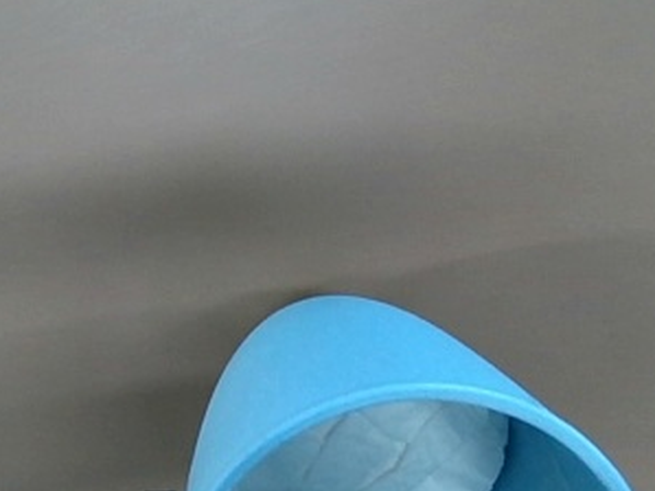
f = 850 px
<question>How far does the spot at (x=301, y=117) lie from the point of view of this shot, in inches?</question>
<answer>9.9 inches</answer>
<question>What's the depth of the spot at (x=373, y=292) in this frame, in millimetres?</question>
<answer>268 millimetres</answer>
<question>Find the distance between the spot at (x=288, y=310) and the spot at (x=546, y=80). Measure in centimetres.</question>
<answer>10.3 centimetres</answer>
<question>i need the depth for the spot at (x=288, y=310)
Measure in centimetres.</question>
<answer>25.5 centimetres</answer>
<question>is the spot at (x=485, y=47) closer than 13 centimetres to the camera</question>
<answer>no</answer>
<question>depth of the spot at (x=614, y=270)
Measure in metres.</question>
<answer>0.276 metres</answer>
